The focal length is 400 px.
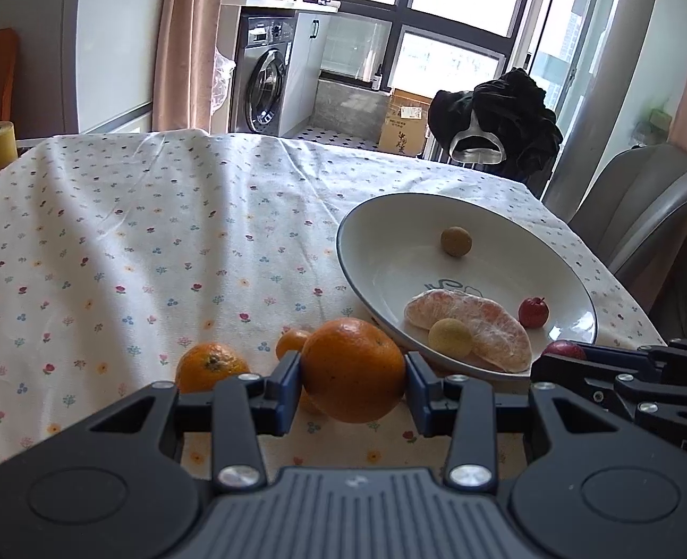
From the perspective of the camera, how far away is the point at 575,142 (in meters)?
1.115

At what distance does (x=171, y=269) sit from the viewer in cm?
27.0

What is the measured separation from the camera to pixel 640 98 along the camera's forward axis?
931 mm

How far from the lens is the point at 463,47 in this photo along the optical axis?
232.5cm

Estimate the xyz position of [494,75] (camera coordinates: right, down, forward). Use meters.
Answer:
(1.072, -1.443, 2.392)

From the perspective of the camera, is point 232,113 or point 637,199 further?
point 232,113

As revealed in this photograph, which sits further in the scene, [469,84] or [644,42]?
[469,84]

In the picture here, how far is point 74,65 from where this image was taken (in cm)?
65.4

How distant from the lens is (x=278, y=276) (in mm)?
287

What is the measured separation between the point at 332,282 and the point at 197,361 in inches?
5.34

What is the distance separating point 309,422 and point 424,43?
2.866 metres

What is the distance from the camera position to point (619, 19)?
2.684 feet

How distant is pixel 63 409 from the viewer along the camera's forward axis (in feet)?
0.540

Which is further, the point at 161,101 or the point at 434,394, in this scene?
the point at 161,101

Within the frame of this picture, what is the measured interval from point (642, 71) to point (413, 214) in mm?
1211

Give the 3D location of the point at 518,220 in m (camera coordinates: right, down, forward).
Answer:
(0.213, -0.071, 0.443)

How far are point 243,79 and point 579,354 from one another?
170.6 cm
